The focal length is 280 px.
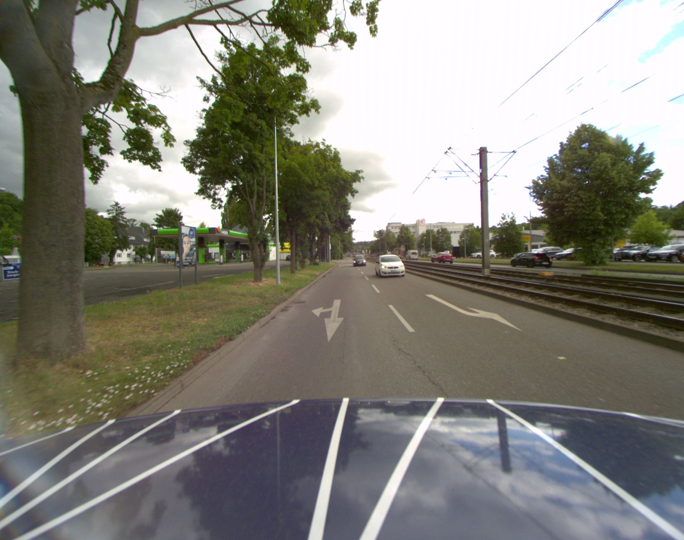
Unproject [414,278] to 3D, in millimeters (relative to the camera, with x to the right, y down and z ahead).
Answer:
(4696, 512, 18253)

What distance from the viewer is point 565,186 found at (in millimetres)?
21038

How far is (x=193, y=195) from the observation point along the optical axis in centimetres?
1111

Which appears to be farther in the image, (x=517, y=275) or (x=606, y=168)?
(x=606, y=168)

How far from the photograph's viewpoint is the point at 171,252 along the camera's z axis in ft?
210

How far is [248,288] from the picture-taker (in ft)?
40.1

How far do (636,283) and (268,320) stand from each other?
13855 millimetres

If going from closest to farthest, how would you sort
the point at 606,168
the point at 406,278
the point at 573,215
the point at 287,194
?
the point at 287,194 < the point at 406,278 < the point at 606,168 < the point at 573,215

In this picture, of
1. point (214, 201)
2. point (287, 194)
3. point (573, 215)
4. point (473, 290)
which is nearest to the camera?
point (473, 290)

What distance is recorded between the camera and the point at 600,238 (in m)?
22.0

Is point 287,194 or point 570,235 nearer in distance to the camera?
point 287,194

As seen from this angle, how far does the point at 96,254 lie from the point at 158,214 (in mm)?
16409

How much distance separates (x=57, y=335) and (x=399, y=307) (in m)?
7.71

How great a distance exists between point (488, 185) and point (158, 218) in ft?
232

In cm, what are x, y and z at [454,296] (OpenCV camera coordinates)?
(415, 99, 1036)

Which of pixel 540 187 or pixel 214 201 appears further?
pixel 540 187

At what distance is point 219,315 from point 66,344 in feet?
12.1

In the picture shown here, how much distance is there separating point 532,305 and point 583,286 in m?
4.93

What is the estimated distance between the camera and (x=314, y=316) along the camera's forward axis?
8059 millimetres

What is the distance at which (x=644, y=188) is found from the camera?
1967cm

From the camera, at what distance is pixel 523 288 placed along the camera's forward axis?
435 inches

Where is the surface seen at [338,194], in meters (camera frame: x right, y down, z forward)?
(-0.24, -4.91, 18.04)

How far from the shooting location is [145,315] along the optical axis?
6.68 m
